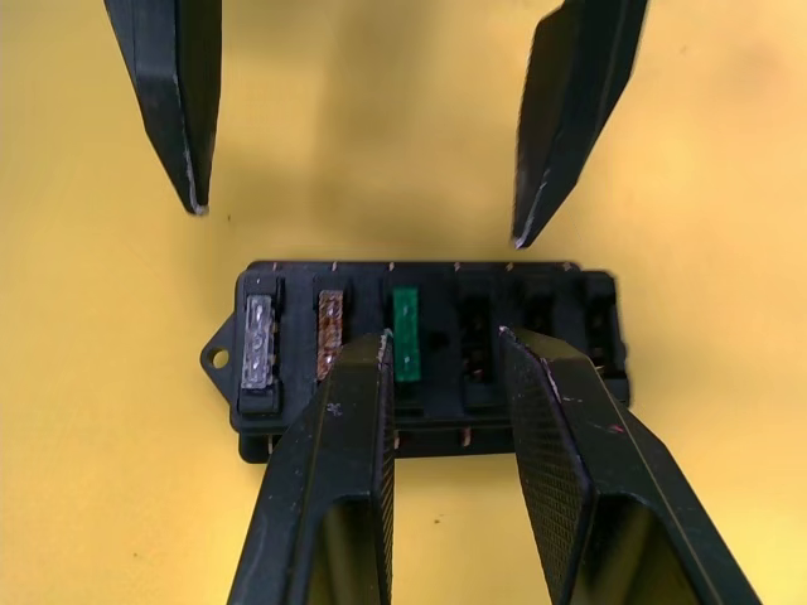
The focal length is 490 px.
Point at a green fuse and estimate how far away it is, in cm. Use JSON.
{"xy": [405, 296], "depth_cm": 11.4}
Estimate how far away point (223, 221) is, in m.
0.141
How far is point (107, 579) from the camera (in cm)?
11.7
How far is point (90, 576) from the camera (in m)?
0.116
